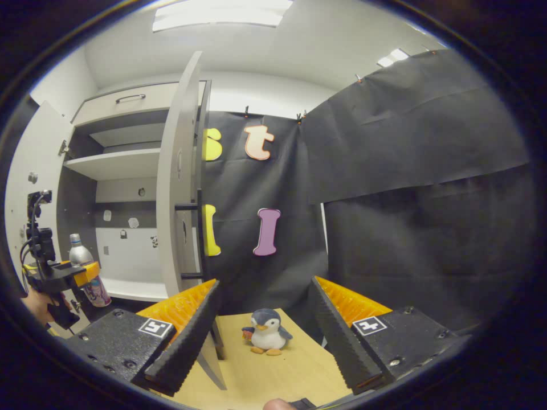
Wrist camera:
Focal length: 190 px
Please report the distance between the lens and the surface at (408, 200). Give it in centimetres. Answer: It's 54.6 centimetres away.
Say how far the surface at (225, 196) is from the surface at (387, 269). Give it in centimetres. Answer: Estimated: 87.0 centimetres.
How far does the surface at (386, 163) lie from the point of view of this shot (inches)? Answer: It's about 22.4 inches away.
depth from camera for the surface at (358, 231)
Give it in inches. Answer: About 28.6 inches.
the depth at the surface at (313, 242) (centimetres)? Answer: Approximately 102.4 centimetres.
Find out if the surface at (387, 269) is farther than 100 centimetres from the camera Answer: Nope.
